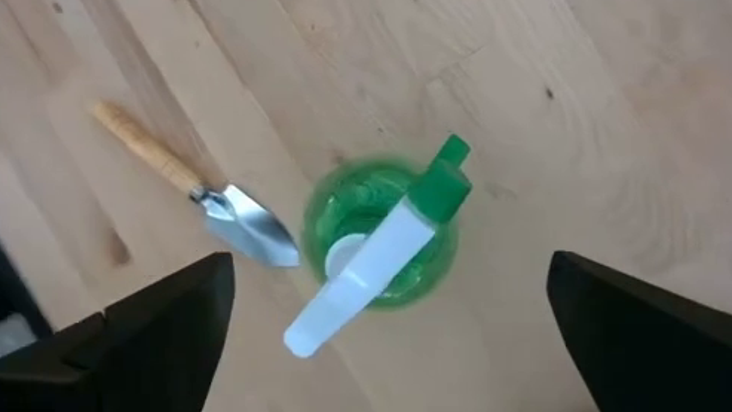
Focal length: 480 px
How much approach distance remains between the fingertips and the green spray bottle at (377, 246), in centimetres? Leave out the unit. 5
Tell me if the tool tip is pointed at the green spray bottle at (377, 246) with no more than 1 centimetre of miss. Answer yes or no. No
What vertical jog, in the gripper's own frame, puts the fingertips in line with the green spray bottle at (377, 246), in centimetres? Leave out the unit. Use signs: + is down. 2
